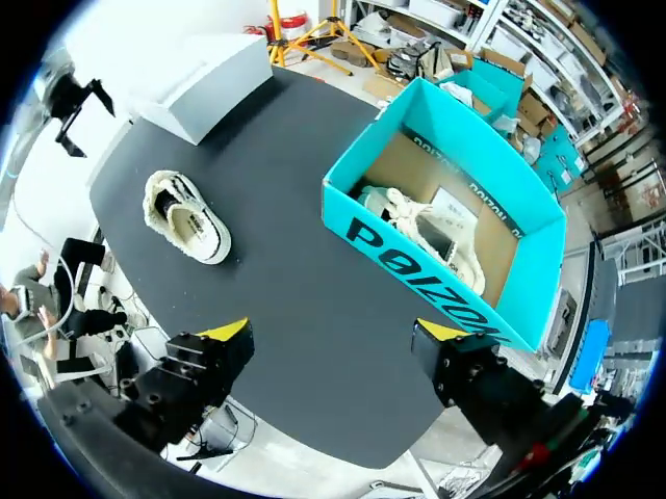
Query: How far is the shoebox at column 416, row 261 from where the picture was taken?
Result: From the viewpoint of this photo, the shoebox at column 416, row 261 is 245 millimeters away.
Query: What's the 3D distance the surface at column 259, row 395 to the surface at column 173, row 224?
Result: The direct distance between the surface at column 259, row 395 and the surface at column 173, row 224 works out to 334 millimeters.
Query: Estimate how far from the lens the surface at column 259, row 395 is.
Result: From the viewpoint of this photo, the surface at column 259, row 395 is 311 millimeters away.
Query: Which of these two is further from the camera: the surface at column 399, row 288, the surface at column 357, row 72?
Result: Seen from the camera, of the surface at column 399, row 288 and the surface at column 357, row 72 the further one is the surface at column 357, row 72.
Query: So how far away from us is the surface at column 173, row 224 in this picture?
Result: The distance from the camera to the surface at column 173, row 224 is 289 millimeters.
